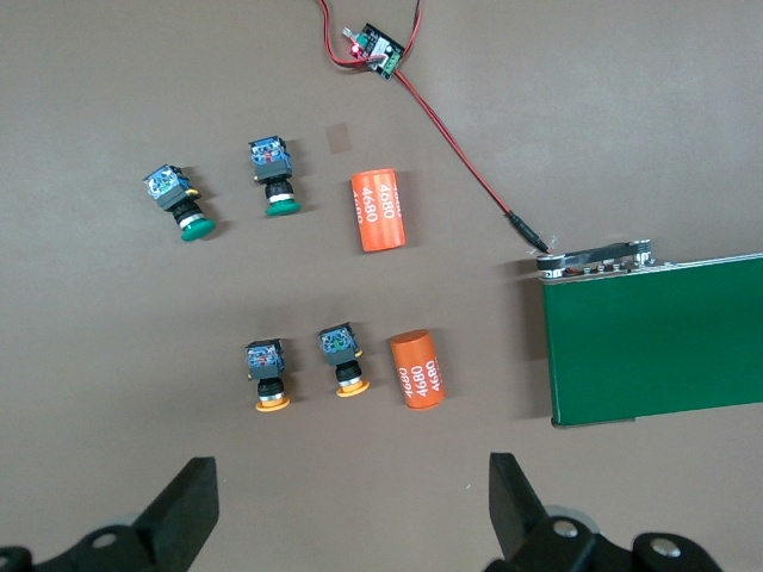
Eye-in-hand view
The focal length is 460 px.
The orange cylinder located at x=374, y=187 — how wide is it in reality? Answer in inches. No need to be exact.
Answer: 2in
How long is the orange cylinder located at x=374, y=187 physically?
[A] 3in
[B] 2in
Answer: A
Camera-to-small circuit board range?
[A] 12in
[B] 8in
[C] 5in
[D] 19in
Answer: D
